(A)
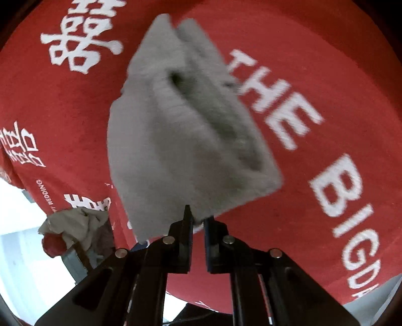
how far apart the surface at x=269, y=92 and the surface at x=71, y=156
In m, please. 0.515 meters
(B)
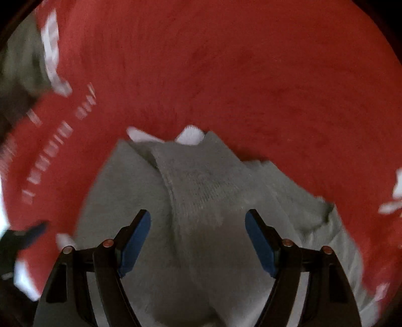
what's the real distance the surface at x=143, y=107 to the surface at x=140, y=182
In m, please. 0.128 meters
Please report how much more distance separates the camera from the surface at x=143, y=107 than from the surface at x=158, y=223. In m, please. 0.078 meters
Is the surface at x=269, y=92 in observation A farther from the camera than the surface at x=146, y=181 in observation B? no
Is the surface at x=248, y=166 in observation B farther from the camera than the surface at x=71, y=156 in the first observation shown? no
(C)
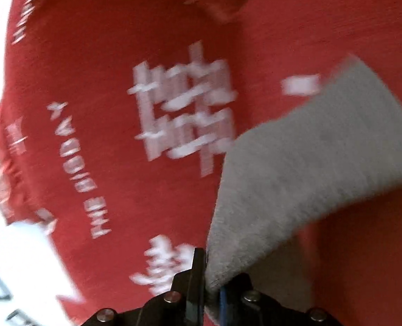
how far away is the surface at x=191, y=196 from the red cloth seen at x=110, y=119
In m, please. 0.183 meters
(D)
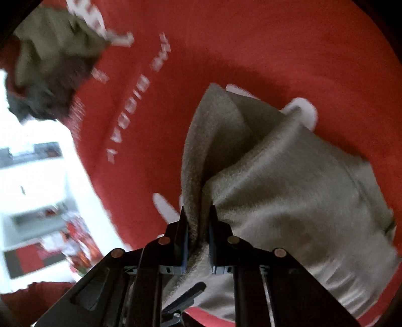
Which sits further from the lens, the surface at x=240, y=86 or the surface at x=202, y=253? the surface at x=240, y=86
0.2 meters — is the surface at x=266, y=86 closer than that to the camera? yes
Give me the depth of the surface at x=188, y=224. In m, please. 0.106 meters
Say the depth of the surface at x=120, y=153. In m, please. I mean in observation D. 0.297 meters
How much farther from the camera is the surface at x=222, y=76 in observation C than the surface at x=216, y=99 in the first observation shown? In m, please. 0.164 meters
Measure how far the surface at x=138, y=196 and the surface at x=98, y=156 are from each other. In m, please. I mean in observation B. 0.115 meters
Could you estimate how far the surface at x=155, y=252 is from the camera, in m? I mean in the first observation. 0.068 meters
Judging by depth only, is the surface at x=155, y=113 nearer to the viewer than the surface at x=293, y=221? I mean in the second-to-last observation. no
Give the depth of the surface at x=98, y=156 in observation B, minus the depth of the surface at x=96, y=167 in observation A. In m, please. -0.262 meters
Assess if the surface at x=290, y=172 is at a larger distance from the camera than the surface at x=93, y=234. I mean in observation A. no
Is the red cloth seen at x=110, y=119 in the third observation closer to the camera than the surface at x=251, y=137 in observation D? no
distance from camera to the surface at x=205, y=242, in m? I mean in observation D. 0.104 meters
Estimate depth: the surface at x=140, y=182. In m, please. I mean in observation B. 0.142 meters
